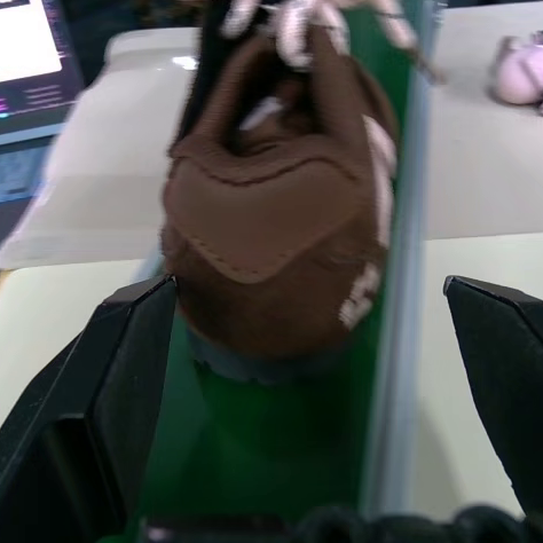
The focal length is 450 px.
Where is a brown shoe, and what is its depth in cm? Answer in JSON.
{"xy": [280, 193], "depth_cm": 9.4}
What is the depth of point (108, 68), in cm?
43.5
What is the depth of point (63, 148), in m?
0.334
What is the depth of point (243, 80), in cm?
11.4
